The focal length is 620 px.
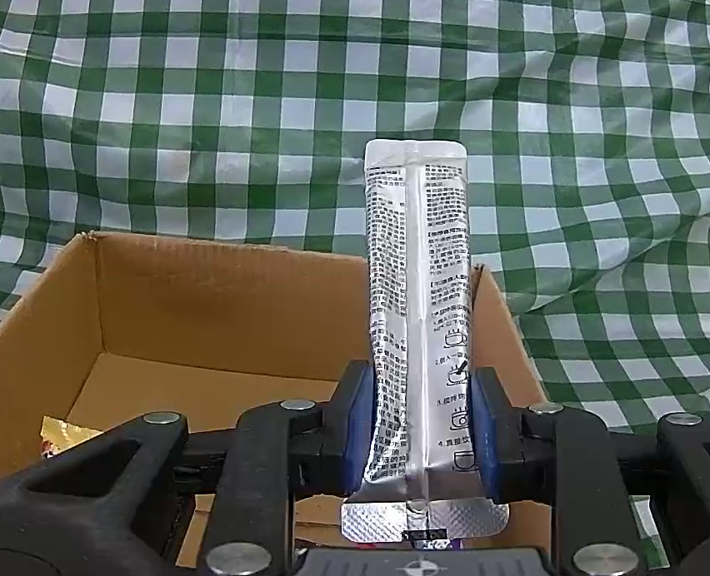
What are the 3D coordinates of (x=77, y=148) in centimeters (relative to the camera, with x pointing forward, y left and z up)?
(56.2, 27.7, 13.1)

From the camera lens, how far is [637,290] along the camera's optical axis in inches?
23.76

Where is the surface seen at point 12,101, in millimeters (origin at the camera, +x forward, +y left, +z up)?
(536, 350, 177)

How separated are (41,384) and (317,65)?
1.330ft

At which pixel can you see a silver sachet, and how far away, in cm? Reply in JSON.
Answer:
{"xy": [419, 308], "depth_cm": 11.4}

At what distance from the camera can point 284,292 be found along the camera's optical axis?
1.363 ft

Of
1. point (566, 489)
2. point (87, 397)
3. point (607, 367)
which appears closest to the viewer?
point (566, 489)

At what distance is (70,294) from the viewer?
1.247ft

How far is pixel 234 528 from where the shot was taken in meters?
0.07

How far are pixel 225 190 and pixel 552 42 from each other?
373 millimetres

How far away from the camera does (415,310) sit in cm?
11.4

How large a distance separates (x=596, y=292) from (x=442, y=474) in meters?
0.54

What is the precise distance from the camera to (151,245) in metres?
0.40

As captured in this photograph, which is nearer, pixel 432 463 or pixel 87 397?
pixel 432 463

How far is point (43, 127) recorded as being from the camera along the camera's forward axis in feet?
1.80

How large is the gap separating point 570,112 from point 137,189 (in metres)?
0.45

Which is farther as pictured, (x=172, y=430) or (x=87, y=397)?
(x=87, y=397)

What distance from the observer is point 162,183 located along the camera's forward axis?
1.928 ft
